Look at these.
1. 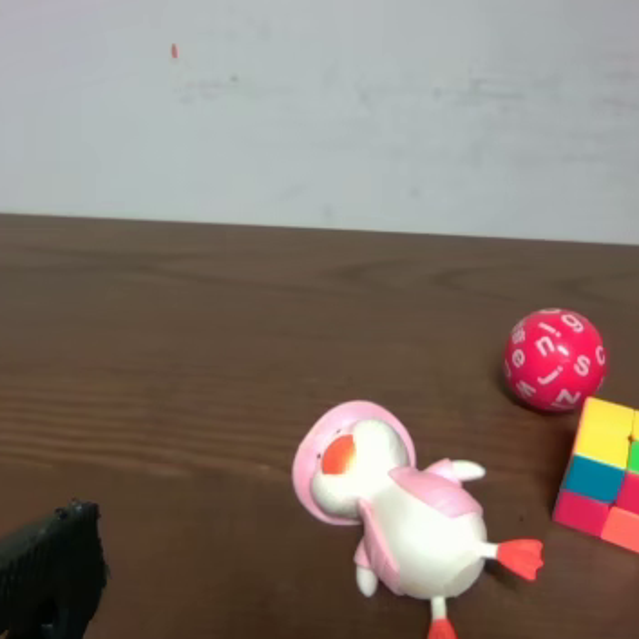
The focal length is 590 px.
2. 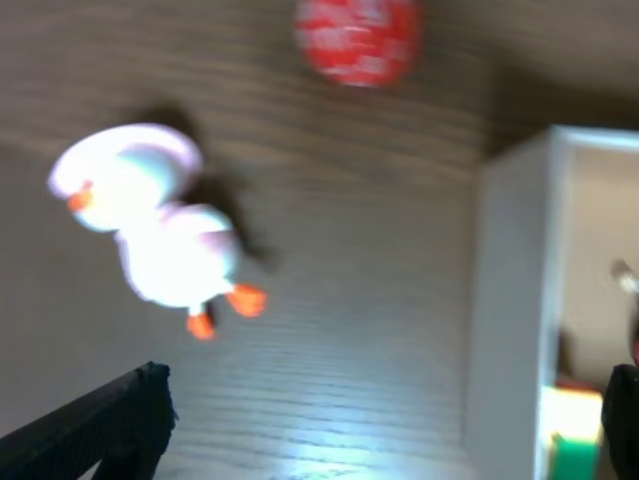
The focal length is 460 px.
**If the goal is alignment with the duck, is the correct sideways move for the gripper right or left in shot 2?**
left

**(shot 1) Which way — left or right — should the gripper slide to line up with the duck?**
right

